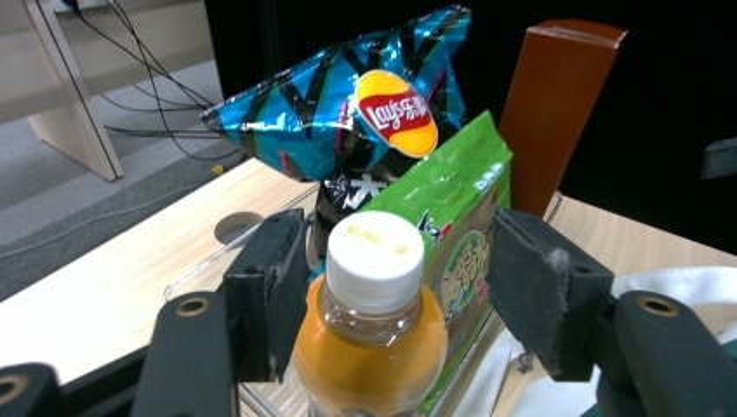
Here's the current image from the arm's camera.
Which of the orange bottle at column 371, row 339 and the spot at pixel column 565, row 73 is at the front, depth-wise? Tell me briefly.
Going with the orange bottle at column 371, row 339.
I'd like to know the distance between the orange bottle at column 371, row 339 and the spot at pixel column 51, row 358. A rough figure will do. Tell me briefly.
About 266 millimeters, straight-line.
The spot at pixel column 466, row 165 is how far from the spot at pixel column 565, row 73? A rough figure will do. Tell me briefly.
Best guess: 81 millimeters.
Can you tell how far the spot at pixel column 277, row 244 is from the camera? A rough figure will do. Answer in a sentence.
I'd say 83 millimeters.
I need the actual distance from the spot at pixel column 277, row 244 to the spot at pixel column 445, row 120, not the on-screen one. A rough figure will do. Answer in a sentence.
The distance is about 186 millimeters.
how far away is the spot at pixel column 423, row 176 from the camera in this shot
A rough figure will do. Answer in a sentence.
It's 191 millimeters away.
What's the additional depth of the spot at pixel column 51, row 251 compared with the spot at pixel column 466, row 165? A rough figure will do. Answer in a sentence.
It's 982 millimeters deeper.
